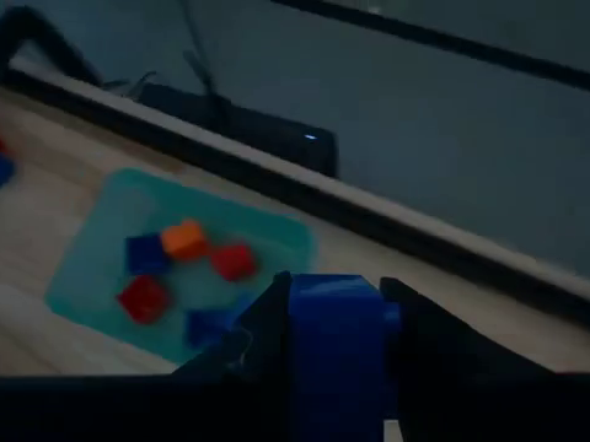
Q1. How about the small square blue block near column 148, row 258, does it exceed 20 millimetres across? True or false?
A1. true

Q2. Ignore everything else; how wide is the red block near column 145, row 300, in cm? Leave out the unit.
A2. 3.7

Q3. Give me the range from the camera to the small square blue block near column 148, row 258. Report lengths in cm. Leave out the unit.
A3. 34.3

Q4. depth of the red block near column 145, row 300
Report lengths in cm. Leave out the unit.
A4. 33.1

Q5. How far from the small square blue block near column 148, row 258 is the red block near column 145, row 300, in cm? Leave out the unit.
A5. 3.6

